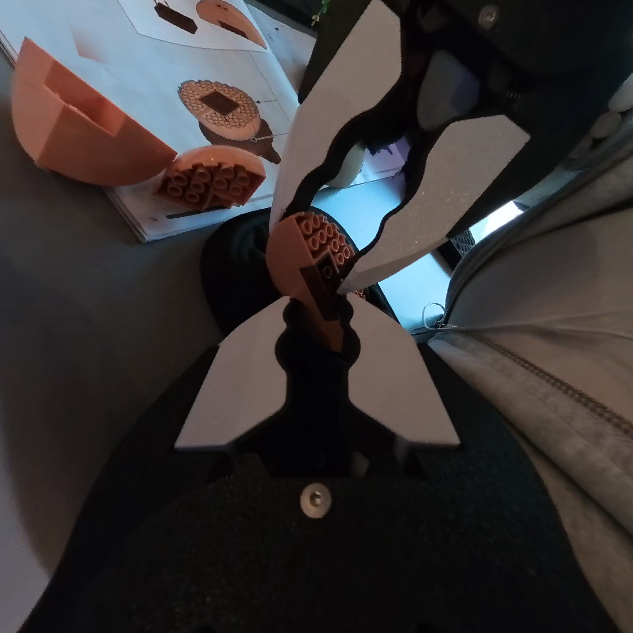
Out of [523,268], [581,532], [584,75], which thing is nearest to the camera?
[584,75]

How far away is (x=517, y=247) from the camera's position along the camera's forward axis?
19.4cm

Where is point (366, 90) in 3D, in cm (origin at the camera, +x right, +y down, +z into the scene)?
(1.9, -8.4, 9.9)

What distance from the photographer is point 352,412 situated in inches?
2.79

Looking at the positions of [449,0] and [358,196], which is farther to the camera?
[358,196]

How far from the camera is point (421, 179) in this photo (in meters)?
0.10

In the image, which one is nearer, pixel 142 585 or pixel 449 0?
pixel 142 585

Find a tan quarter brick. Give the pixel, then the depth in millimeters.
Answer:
(212,181), 131 millimeters

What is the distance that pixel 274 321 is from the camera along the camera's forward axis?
0.11 m

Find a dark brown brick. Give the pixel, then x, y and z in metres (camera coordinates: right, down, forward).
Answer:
(318, 294), at (0.001, -0.011, 0.132)

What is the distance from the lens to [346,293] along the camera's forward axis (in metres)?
0.14

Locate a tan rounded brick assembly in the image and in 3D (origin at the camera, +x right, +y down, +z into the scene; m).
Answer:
(291, 260), at (-0.012, -0.027, 0.129)

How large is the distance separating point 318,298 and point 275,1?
335 mm

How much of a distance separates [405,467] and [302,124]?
0.13m

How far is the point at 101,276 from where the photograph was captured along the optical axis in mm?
107

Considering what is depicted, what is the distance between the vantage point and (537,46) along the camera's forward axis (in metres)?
0.08

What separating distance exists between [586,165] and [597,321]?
0.319ft

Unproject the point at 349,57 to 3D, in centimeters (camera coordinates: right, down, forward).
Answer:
(1.2, -9.5, 9.8)

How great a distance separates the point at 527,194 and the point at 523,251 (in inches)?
1.60

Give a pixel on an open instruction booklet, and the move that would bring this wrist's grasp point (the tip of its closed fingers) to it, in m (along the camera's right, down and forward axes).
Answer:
(143, 85), offset (-0.095, -0.117, 0.001)

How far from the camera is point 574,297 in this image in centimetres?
15.2
